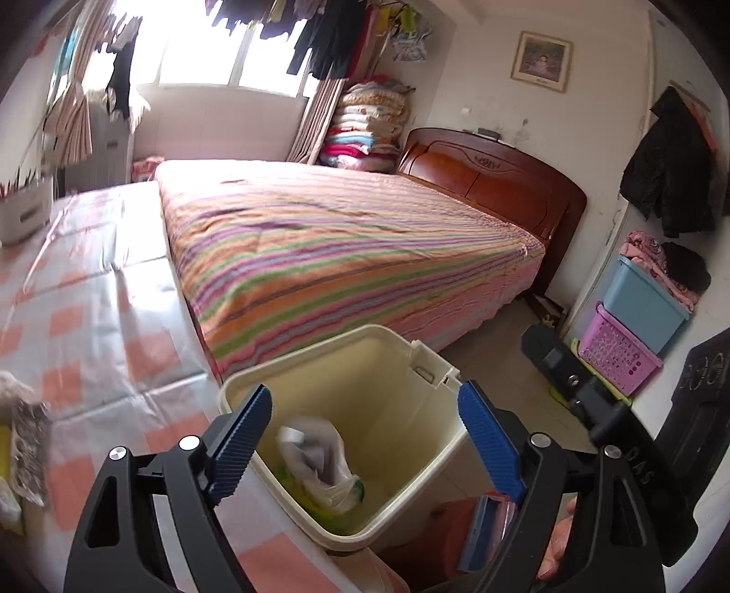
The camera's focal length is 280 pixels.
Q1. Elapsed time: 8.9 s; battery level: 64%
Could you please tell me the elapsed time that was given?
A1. 8.9 s

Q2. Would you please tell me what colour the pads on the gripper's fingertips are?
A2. The pads on the gripper's fingertips are blue.

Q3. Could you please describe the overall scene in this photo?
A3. This is a bedroom seen from a gripper, with a bed beside a table under a checked covering. An open container with some crumpled material inside is held near the table's edge. Clothes hang by the bright window, folded bedding is piled in the corner, and a framed picture is on the wall.

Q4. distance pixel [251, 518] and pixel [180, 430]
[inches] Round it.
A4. 3 inches

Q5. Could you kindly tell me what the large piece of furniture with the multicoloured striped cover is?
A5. It is a bed.

